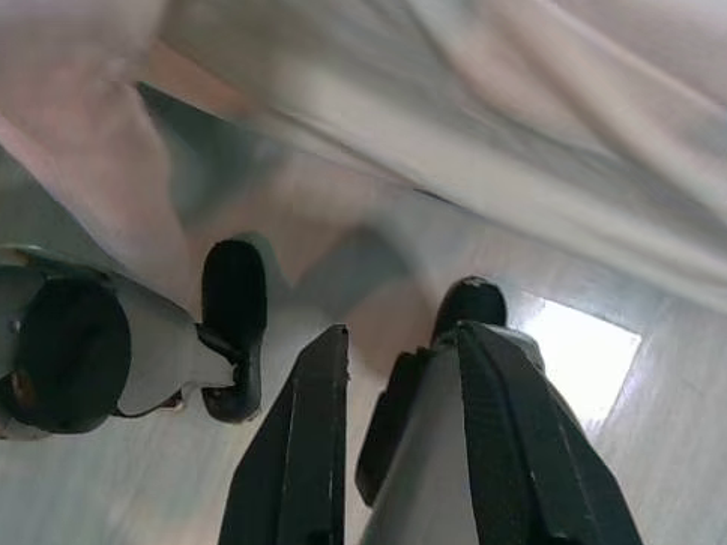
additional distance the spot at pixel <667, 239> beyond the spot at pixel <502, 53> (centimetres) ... 6.1
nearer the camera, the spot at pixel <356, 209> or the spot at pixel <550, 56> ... spot at pixel <550, 56>
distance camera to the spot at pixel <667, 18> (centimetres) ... 14.9
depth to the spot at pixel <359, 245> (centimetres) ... 63.2
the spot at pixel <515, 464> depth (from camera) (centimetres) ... 7.5
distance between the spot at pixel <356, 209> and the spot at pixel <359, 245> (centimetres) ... 3.8
